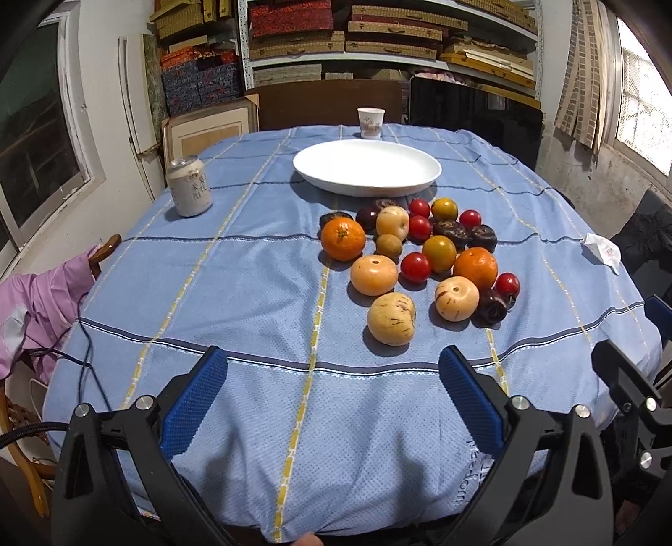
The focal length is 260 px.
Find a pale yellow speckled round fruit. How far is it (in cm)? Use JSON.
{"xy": [391, 318], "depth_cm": 18.2}
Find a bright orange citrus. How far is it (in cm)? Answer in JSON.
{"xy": [344, 240], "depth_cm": 25.2}
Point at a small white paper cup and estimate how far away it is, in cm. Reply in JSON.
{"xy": [371, 122], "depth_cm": 58.6}
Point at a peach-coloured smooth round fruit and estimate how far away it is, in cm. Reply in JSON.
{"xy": [374, 275], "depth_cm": 22.4}
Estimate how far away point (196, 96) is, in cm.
118.1
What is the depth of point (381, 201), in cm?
33.0
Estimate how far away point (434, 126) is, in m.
1.221
